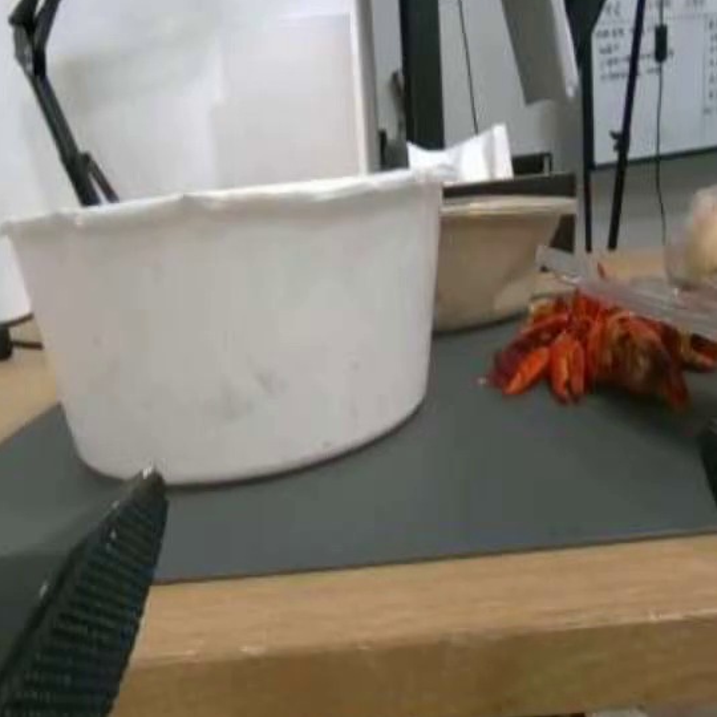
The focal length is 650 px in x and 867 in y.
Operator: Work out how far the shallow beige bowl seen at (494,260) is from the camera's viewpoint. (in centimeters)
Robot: 47.1
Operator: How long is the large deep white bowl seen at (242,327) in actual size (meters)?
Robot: 0.181
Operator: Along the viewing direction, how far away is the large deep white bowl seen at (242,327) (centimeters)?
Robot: 25.8
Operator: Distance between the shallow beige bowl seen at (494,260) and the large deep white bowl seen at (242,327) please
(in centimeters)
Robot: 26.1
